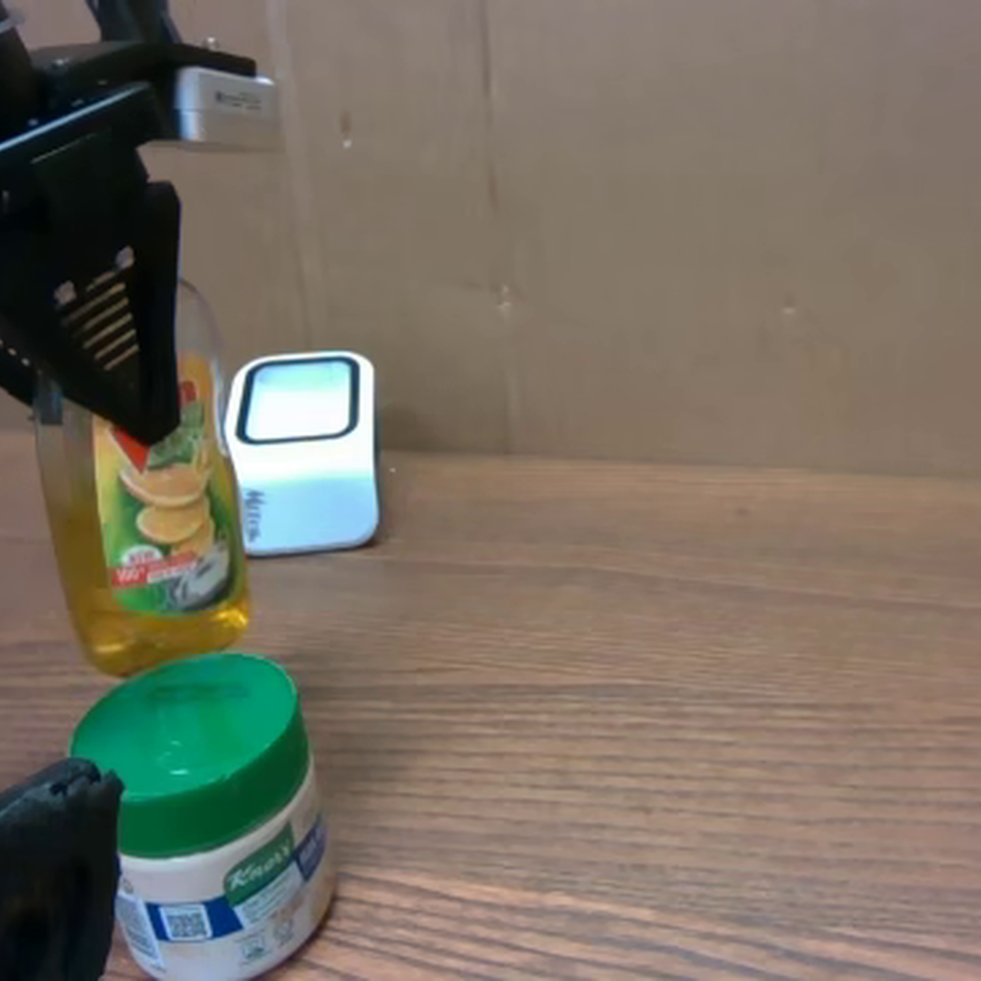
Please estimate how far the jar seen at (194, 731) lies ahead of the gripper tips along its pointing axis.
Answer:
About 13.6 cm
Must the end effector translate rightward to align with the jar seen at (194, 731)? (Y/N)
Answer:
N
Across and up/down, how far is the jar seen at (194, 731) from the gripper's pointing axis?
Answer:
11.7 cm left, 10.4 cm down
